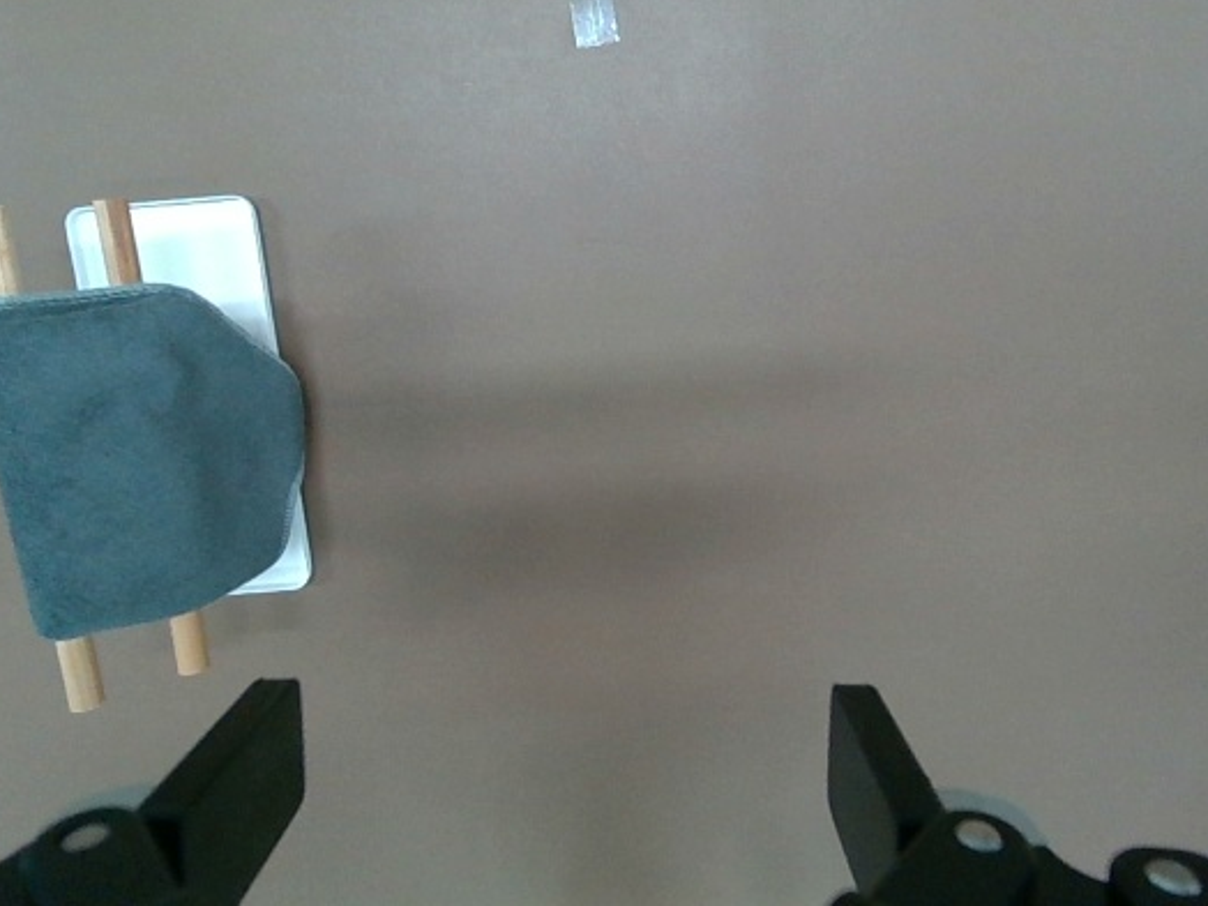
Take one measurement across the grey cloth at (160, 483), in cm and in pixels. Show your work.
Physical size ≈ 16.1 cm
Endpoints: (108, 292), (195, 608)
Size in pixels = √((195 − 108)² + (608 − 292)²) = 328 px
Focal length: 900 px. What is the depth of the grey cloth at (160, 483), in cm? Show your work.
Depth = focal length × physical size / size in pixels = 900 × 16.1 / 328 = 44.2 cm
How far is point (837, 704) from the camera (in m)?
0.147
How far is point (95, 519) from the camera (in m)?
0.413
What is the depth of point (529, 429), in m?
0.544
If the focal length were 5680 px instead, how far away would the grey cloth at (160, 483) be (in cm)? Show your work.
Depth = focal length × physical size / size in pixels = 5680 × 16.1 / 328 = 278.8 cm
